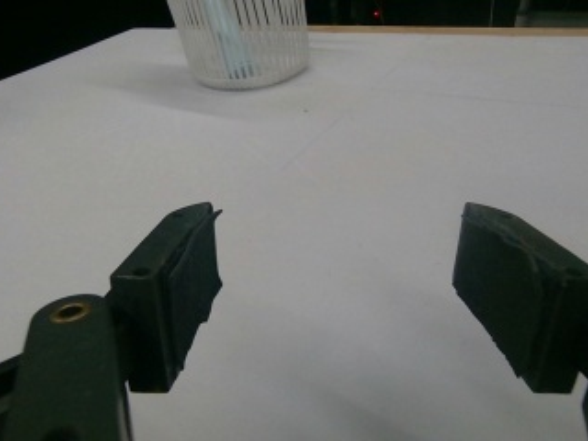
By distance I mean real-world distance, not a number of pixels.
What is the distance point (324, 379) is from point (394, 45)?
1.215ft

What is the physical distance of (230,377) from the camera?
0.149 m

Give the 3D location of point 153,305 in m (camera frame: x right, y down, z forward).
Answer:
(-0.024, 0.015, 0.069)

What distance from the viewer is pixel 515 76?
1.009ft

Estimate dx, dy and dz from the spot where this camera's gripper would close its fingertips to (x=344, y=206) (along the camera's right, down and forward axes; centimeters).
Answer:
(1.6, -1.4, 10.3)

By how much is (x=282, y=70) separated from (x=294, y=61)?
1.6cm

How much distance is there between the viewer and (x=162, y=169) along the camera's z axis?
0.918ft

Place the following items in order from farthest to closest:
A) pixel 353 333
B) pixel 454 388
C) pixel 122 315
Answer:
pixel 353 333 > pixel 454 388 > pixel 122 315

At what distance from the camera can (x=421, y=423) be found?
0.125 m

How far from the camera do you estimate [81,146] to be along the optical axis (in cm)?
33.3

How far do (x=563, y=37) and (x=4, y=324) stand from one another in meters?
0.469

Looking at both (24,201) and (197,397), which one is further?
(24,201)

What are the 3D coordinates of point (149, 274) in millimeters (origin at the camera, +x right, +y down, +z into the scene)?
(-25, 9, 69)

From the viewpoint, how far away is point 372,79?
13.62 inches

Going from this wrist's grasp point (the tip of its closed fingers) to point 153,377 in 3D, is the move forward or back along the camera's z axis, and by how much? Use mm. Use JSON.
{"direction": "back", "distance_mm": 38}

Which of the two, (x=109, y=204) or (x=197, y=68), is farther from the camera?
(x=197, y=68)

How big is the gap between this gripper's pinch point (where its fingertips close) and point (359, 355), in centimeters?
5.7

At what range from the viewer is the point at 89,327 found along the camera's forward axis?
0.064 m

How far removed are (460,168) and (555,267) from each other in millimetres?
169

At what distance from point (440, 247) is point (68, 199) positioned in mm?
235

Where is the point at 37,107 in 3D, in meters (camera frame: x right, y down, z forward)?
(-0.273, -0.120, 0.429)

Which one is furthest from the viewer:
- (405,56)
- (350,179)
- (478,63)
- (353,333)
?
(405,56)

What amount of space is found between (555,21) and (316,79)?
1479 millimetres

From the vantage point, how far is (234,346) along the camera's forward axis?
15.9cm

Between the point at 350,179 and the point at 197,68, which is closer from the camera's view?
the point at 350,179

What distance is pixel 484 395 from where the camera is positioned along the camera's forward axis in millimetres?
129

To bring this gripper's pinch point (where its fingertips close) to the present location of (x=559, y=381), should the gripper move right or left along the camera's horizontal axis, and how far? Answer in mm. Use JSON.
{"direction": "right", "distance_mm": 38}
